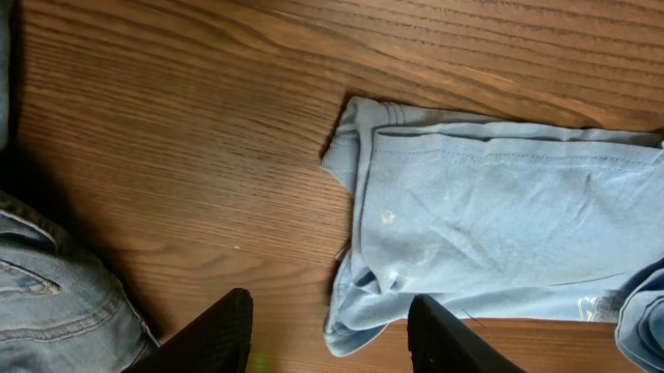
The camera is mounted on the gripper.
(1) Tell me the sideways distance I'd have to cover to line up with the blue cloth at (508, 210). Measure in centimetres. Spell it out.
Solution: Right by twelve centimetres
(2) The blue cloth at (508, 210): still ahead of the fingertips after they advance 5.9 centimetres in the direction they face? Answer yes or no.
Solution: Yes
